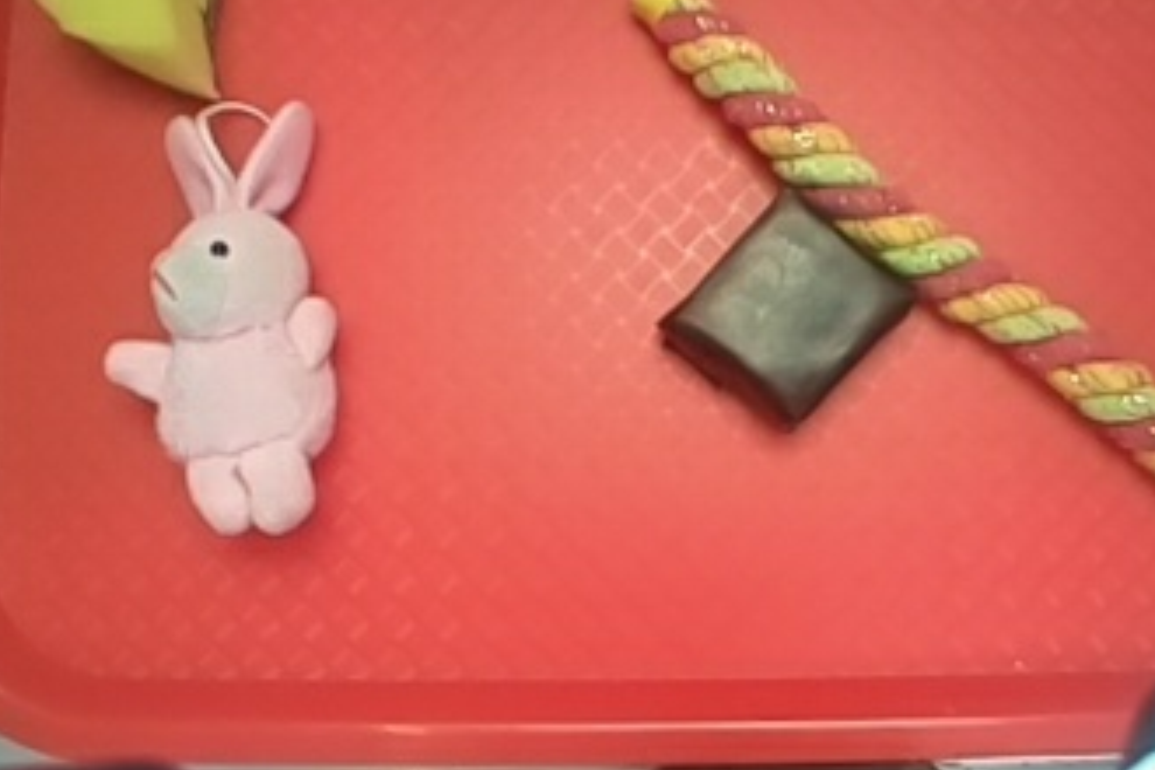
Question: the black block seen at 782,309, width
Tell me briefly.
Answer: Roughly 47 millimetres.

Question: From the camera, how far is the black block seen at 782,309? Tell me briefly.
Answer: Roughly 286 millimetres from the viewpoint.

